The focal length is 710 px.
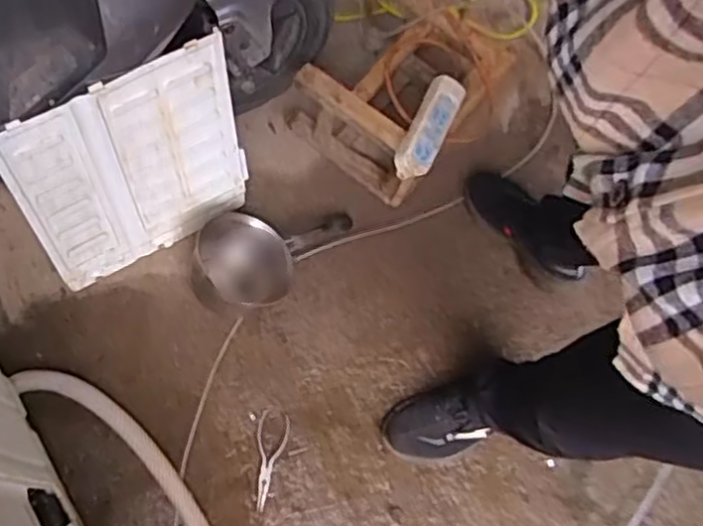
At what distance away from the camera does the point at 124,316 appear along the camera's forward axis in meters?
1.179

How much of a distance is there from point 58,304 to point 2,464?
1.603ft

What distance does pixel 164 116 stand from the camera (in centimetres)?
99.3

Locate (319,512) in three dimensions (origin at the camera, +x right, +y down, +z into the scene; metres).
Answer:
(-0.064, 0.395, 1.150)

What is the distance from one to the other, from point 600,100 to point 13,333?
106.6cm

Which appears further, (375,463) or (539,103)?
(539,103)

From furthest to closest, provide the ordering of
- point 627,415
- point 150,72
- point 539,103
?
point 539,103, point 150,72, point 627,415

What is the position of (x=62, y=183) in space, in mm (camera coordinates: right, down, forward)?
(-421, -115, 967)

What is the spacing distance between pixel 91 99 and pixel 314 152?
516 millimetres

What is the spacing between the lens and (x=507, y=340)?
1.283m

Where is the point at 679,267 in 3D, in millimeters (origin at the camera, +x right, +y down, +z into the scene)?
(114, 1, 285)

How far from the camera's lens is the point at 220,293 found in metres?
1.130

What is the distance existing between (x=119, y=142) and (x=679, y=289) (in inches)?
33.61

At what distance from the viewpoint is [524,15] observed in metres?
1.448

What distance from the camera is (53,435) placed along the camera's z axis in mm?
1097

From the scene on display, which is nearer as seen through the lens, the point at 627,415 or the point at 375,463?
the point at 627,415

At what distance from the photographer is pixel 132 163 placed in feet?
3.371

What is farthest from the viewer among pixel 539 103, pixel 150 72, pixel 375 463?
pixel 539 103

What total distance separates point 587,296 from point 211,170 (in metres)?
0.688

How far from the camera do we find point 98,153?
969 millimetres

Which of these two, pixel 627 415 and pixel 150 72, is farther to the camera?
pixel 150 72

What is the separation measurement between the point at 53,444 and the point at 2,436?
13.03 inches

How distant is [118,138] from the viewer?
970 mm
